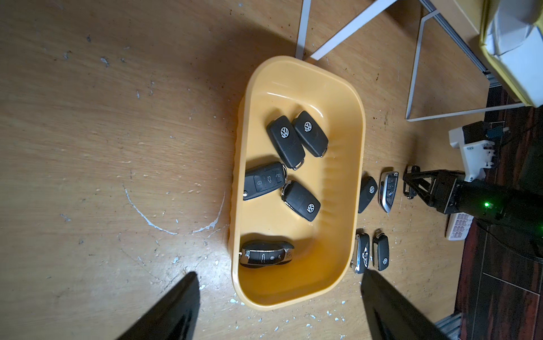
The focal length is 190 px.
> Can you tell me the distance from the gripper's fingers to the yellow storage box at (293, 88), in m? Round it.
~0.21 m.
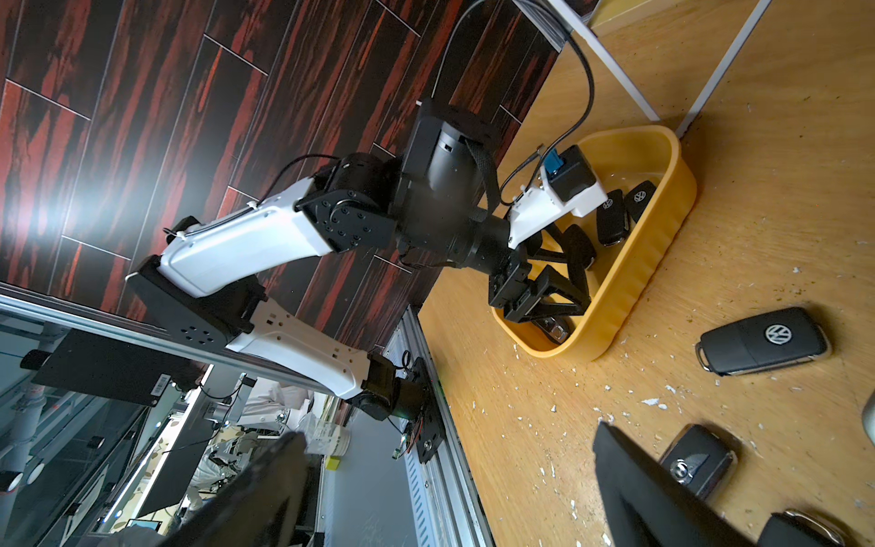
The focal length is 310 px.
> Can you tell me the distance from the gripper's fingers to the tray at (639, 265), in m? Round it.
~0.27 m.
